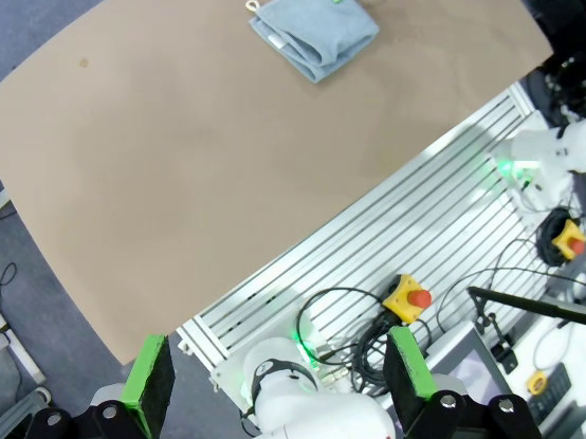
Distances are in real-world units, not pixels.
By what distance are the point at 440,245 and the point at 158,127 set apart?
65.0 cm

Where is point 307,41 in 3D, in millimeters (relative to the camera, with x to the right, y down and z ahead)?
(28, -319, 642)

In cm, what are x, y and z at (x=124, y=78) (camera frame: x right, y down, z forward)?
(-29.7, -25.4, 61.0)

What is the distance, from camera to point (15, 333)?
1360 millimetres

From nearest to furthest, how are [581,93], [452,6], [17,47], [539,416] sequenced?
[452,6], [539,416], [17,47], [581,93]

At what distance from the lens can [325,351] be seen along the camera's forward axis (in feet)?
2.619

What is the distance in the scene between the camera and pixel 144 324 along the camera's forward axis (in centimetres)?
61.6

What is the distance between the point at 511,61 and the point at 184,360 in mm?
1548

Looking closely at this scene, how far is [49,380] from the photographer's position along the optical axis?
138.8 centimetres

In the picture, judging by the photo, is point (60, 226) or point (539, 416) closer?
point (60, 226)

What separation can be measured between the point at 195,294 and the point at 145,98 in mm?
351

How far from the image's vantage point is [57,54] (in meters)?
0.589

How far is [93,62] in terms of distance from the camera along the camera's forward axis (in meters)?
0.601

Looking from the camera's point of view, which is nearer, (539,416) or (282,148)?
(282,148)

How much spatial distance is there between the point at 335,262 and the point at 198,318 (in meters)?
0.312

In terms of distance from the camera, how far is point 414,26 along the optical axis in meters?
0.688

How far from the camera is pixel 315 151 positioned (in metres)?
0.658

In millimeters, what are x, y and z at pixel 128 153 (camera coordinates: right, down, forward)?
(-280, -115, 613)

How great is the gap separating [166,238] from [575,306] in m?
0.722

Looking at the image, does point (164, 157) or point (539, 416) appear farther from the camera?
point (539, 416)

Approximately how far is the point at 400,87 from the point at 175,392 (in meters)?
1.463

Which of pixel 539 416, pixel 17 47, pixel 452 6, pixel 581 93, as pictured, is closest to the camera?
pixel 452 6

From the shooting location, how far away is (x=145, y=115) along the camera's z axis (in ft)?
2.022
